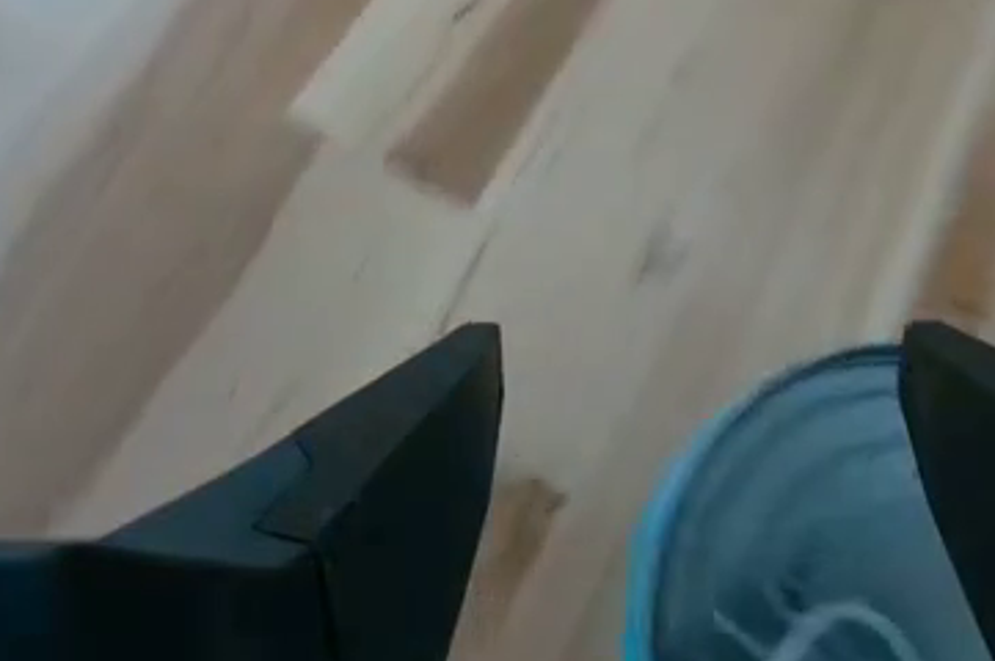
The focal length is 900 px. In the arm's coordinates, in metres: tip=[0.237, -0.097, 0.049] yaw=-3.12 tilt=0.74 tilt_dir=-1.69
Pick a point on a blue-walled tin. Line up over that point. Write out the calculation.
Blue-walled tin: pixel (709, 538)
Spot straight below the gripper: (646, 440)
Offset right in the image ≈ 0.011 m
Offset up in the image ≈ -0.017 m
Image right, in the arm's axes = (cos(yaw), sin(yaw)) = (cos(-3.12), sin(-3.12)) = (-1.000, -0.022)
Image up, in the arm's axes = (-sin(yaw), cos(yaw)) = (0.022, -1.000)
Move = offset right × image right + offset up × image up = 0.011 × (-1.000, -0.022) + (-0.017) × (0.022, -1.000) = (-0.011, 0.017) m
New position = tip + move = (0.237, -0.097) + (-0.011, 0.017) = (0.226, -0.080) m
Length of the move = √((-0.011)² + 0.017²) = 0.02025 m
Lined up to begin with (within 0.02 m)? 0.02025 ≥ 0.02, so no
